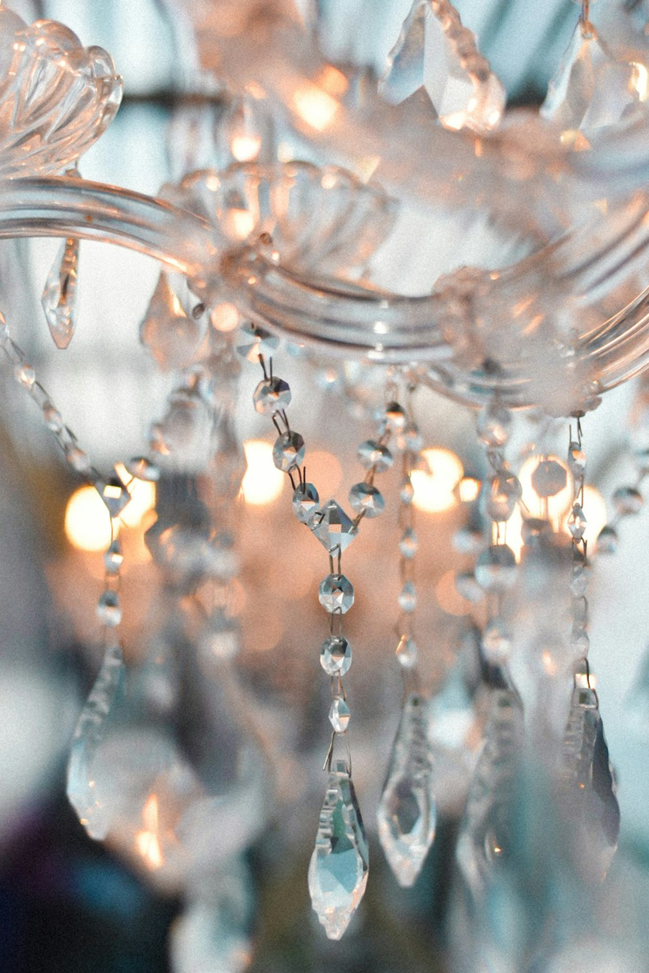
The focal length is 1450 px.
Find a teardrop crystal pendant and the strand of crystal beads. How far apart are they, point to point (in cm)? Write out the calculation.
Teardrop crystal pendant: pixel (590, 780), depth ≈ 50.8 cm
Strand of crystal beads: pixel (411, 731), depth ≈ 55.6 cm
Offset across the image ≈ 6.0 cm
Depth offset = 55.6 − 50.8 = 4.8 cm
Distance = √(offset across the image² + depth offset²) = √(6.0² + 4.8²) = 7.7 cm
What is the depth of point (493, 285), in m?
0.468
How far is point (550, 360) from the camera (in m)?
0.486
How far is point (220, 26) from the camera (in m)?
0.518
